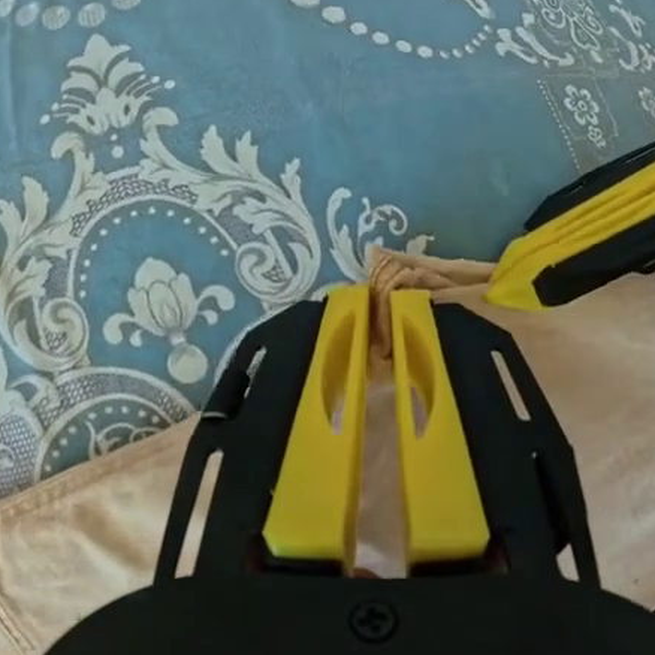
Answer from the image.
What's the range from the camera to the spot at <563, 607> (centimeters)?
4.5 centimeters
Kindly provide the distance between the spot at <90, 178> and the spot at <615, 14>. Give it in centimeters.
43.5 centimeters
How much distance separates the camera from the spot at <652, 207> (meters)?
0.121 meters
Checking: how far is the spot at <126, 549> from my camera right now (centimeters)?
14.0 centimeters
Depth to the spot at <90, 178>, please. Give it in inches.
6.6 inches
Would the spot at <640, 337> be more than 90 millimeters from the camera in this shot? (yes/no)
yes
